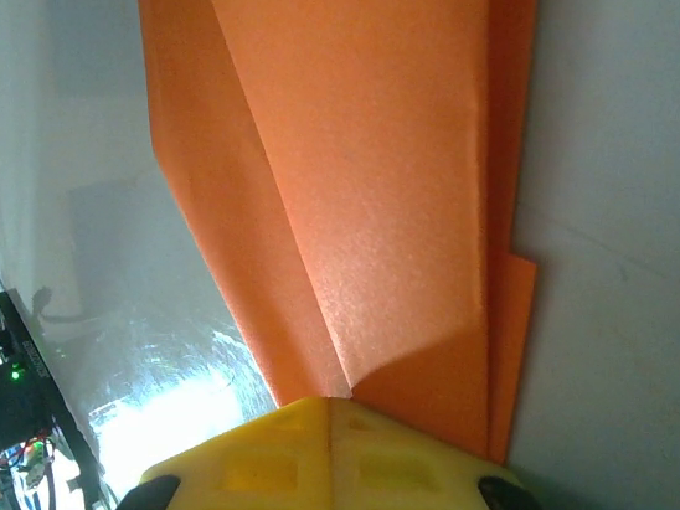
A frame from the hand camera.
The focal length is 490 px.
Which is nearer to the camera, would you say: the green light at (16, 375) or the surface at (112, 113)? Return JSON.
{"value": "surface at (112, 113)"}
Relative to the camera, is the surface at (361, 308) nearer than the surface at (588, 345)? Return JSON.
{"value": false}
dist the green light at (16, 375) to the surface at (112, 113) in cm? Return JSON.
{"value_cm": 30.5}
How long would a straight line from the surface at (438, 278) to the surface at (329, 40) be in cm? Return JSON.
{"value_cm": 3.6}
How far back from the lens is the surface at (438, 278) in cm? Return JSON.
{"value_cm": 6.6}
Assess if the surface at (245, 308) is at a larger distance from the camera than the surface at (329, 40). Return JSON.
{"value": true}
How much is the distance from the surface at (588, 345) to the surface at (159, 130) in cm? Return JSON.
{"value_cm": 10.2}
